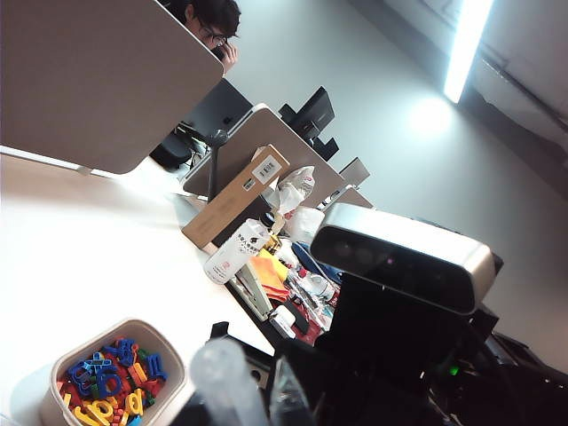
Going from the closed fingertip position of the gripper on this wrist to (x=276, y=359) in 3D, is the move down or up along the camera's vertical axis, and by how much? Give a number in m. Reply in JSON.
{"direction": "down", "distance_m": 0.033}

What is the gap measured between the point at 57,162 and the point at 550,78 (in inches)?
135.02

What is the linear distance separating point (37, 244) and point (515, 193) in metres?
4.30

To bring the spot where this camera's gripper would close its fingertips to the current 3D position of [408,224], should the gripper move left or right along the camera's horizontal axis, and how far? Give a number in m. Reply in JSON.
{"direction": "right", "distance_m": 0.060}

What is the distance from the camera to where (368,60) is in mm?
4064

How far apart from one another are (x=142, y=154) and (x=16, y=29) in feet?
1.25

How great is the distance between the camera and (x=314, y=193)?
1.75m

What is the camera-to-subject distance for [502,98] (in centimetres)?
367.2

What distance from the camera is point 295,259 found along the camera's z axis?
5.052 ft

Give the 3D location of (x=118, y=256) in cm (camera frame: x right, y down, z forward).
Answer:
(-29.4, 7.3, 68.6)

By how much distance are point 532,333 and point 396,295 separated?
15.495ft

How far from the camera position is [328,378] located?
0.19m

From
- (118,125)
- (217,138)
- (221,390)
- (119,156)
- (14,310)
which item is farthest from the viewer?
(217,138)

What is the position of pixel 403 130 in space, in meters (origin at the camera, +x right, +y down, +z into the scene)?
(1.129, -0.842, 4.079)

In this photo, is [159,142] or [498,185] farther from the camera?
[498,185]

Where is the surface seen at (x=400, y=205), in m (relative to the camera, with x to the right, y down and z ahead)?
(1.117, -0.089, 4.126)

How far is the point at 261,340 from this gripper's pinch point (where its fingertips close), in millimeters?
810

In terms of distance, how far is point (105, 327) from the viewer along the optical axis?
1.784ft

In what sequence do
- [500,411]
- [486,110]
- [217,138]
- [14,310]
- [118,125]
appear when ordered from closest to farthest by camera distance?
[500,411]
[14,310]
[118,125]
[217,138]
[486,110]

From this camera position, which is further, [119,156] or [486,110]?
[486,110]

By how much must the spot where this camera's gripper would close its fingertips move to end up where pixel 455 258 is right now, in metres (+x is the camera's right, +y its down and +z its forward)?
(0.072, -0.021, 0.060)

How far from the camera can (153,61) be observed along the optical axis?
0.68 meters

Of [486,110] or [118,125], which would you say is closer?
[118,125]

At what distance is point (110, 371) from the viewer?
44.7 centimetres

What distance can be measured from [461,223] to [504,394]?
163.17 inches

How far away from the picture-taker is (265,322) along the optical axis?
94.0 centimetres

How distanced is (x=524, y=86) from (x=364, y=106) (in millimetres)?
1403
